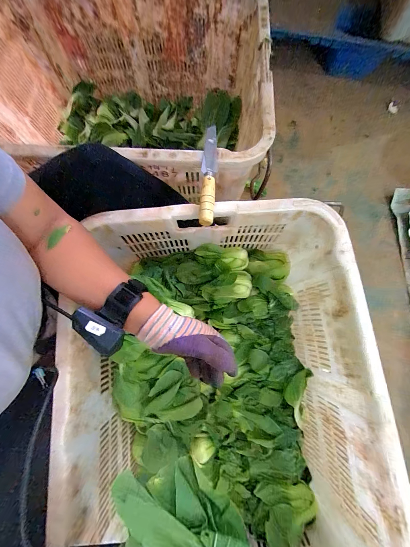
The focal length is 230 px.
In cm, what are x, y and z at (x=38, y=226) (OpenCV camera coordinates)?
(-20.7, -5.9, 28.2)

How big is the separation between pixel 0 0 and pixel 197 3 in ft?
1.489

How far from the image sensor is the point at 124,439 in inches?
19.77

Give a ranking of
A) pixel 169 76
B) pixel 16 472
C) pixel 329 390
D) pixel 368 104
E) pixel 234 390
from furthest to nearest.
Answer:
pixel 368 104, pixel 169 76, pixel 234 390, pixel 329 390, pixel 16 472

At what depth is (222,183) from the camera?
0.526 meters

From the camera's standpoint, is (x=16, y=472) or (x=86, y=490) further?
(x=86, y=490)

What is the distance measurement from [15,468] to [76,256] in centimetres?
29.0

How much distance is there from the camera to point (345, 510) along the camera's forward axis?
0.406m

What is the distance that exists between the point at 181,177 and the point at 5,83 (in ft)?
1.787

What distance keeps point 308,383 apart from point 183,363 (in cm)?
28.6

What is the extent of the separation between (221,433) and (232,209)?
0.481 m

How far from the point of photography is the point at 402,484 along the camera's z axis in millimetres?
298

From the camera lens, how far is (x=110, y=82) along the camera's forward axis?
0.710 meters

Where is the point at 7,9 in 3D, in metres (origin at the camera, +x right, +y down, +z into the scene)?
(-0.468, -0.624, 0.538)

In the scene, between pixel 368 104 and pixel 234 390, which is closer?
pixel 234 390

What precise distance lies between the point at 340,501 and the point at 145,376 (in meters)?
0.433

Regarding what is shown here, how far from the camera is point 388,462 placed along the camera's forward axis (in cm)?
30.6

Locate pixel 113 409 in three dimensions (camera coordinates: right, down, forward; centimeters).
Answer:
(-18.7, 27.8, 46.4)

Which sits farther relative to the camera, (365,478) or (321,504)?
(321,504)

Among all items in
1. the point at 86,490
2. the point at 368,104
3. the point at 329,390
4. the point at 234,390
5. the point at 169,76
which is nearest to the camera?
the point at 86,490

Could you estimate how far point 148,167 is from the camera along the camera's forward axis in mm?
459

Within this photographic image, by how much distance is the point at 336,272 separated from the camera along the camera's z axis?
0.382 m

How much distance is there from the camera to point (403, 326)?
0.682 m
